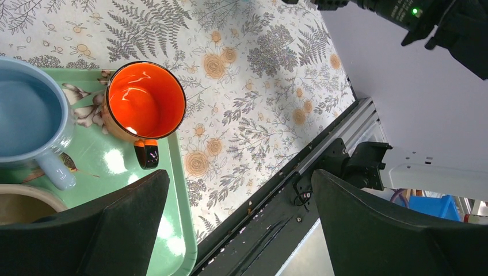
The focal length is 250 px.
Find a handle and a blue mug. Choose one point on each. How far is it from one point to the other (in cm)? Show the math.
Handle: pixel (144, 146), depth ~ 28.1 cm
Blue mug: pixel (36, 117), depth ~ 27.9 cm
Gap across the image ~ 12.8 cm
Depth gap = 28.1 - 27.9 = 0.2 cm
Straight-line distance = sqrt(gap across the image**2 + depth gap**2) = sqrt(12.8**2 + 0.2**2) = 12.8 cm
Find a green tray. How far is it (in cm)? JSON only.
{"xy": [99, 155], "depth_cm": 31.7}
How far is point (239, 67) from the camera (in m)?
0.465
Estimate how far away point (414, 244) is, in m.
0.061
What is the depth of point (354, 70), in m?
0.721
